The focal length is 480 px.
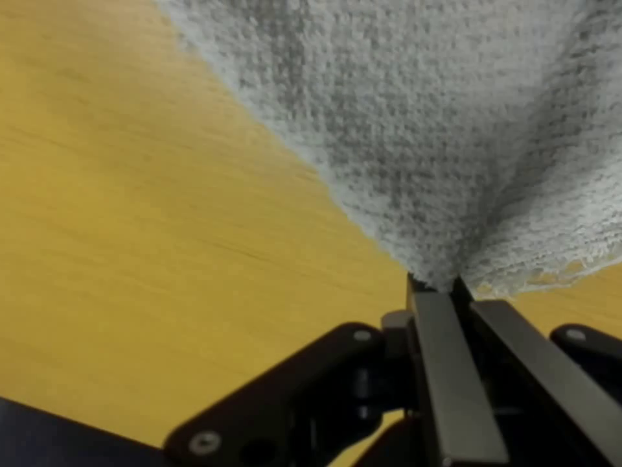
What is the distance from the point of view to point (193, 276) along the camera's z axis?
276mm

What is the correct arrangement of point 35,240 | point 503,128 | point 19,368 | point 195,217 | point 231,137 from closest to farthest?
point 503,128 → point 231,137 → point 195,217 → point 35,240 → point 19,368

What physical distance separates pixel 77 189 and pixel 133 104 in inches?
2.96

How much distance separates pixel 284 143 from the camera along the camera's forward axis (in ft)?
0.624

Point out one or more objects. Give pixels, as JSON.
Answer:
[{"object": "towel", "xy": [425, 110]}]

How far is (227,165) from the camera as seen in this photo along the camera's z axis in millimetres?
209

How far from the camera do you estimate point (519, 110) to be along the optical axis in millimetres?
145

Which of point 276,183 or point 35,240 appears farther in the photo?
point 35,240

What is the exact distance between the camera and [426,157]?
15.5 centimetres

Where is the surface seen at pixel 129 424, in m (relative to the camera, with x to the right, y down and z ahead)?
(-0.168, 0.178, 0.459)

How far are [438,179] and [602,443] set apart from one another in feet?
0.322

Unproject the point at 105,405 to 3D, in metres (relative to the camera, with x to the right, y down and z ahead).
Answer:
(-0.184, 0.155, 0.445)

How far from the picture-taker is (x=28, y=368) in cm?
43.3

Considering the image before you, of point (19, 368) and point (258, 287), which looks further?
point (19, 368)

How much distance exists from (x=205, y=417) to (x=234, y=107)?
0.127 metres

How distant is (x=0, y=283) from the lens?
342mm

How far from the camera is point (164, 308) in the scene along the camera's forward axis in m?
0.309

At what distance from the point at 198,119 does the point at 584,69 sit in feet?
0.457
